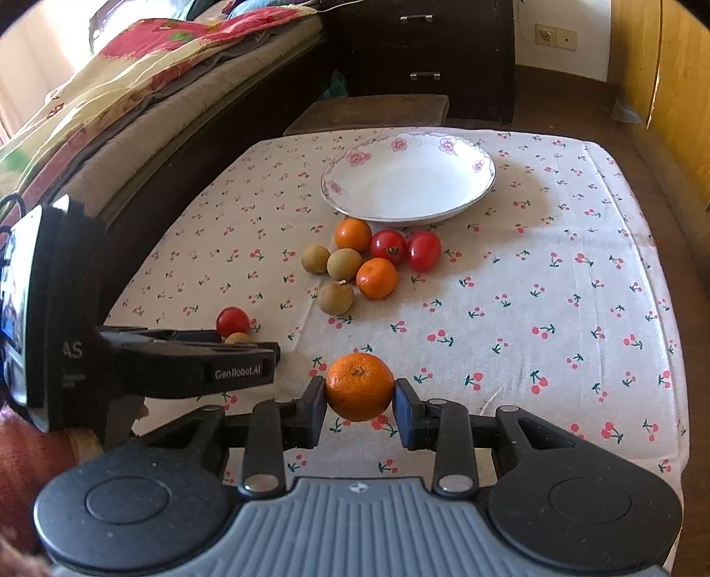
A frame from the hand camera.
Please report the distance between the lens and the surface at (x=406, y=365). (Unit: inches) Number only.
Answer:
9.1
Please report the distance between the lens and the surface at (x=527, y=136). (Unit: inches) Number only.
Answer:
14.7
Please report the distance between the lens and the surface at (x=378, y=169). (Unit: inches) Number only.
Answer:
14.6
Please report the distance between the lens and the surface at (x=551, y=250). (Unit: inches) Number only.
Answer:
10.2
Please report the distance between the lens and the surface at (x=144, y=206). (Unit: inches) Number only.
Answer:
15.0
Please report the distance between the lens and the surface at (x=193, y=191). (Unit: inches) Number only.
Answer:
18.2
